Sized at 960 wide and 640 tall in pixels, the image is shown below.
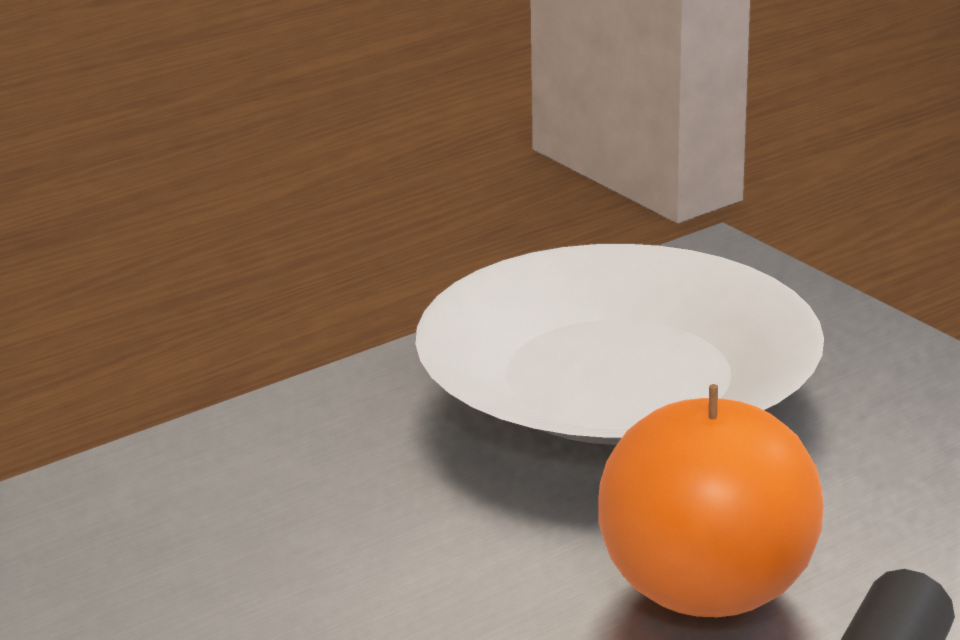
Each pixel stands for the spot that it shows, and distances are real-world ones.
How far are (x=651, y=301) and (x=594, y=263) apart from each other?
0.027 meters

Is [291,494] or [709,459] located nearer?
[709,459]

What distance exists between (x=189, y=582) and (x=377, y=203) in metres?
2.437

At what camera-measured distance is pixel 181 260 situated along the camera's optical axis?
293.1cm

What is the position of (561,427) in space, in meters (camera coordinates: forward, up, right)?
(0.695, -0.034, 0.026)

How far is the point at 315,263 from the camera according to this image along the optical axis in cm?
291.3

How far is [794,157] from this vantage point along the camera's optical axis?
3.185 metres

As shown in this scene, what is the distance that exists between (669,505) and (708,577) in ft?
0.076

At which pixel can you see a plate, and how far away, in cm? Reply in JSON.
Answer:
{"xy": [615, 337], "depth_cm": 77.7}

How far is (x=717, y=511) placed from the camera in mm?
598

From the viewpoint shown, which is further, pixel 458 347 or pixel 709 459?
pixel 458 347

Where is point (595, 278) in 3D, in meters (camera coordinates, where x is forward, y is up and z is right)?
(0.798, 0.015, 0.043)

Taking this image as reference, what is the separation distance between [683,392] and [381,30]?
9.887ft

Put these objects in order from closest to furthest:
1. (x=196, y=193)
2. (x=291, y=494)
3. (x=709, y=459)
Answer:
(x=709, y=459) → (x=291, y=494) → (x=196, y=193)

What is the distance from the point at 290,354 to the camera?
2.690m

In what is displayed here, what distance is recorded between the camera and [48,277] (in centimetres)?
289.6

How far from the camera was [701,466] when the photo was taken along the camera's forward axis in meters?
0.602

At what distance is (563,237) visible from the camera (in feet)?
9.729
